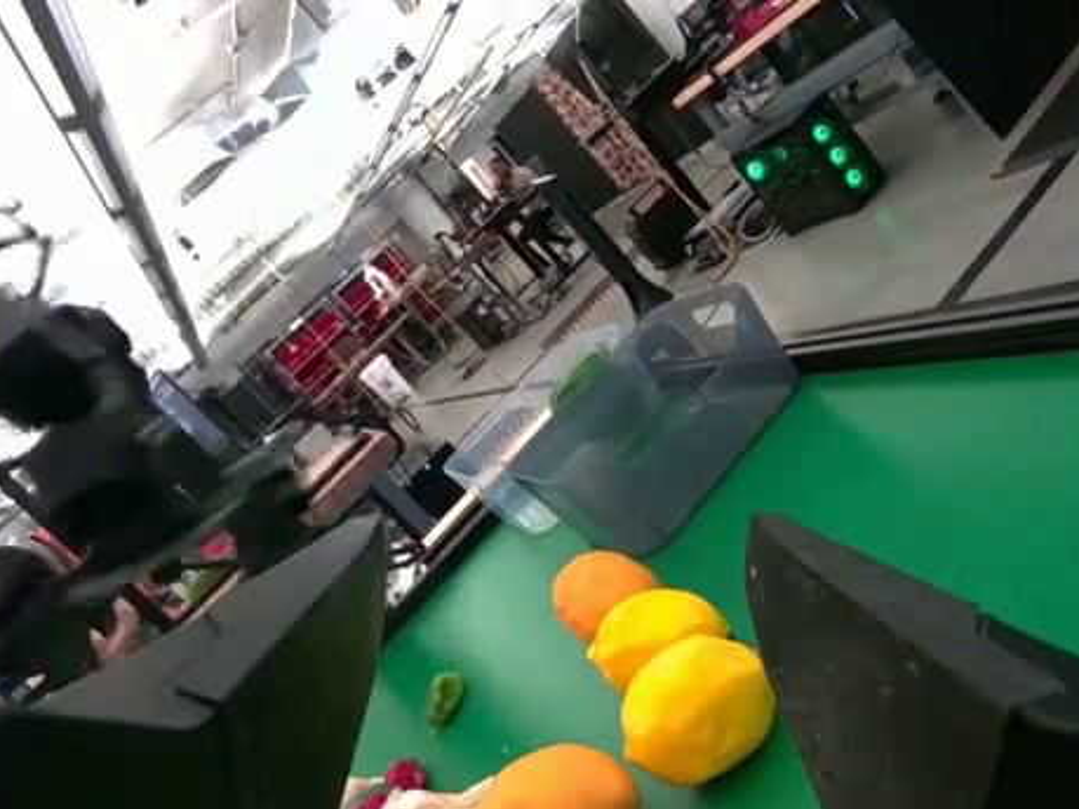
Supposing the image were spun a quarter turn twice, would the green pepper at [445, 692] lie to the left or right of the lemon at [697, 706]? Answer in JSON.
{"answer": "right"}

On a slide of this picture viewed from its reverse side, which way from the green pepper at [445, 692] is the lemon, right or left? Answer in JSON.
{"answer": "left"}

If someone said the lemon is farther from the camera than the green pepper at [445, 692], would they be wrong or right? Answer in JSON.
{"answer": "wrong"}

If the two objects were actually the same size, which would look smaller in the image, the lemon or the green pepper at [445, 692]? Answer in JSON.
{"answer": "the green pepper"}

